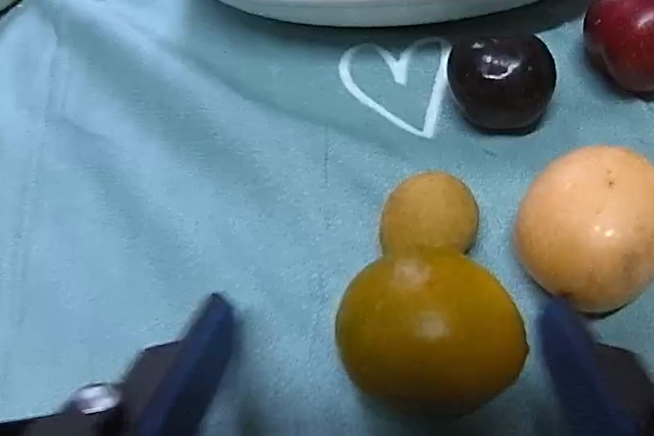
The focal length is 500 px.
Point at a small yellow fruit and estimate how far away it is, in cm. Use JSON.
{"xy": [430, 214], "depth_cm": 12.5}
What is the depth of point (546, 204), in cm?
11.8
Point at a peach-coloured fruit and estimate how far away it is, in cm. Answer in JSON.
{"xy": [598, 229], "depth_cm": 10.7}
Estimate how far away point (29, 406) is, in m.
0.11
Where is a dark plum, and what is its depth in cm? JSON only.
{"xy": [502, 82], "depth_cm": 15.1}
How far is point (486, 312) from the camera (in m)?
0.10
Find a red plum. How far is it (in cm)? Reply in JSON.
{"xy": [637, 34], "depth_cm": 14.7}
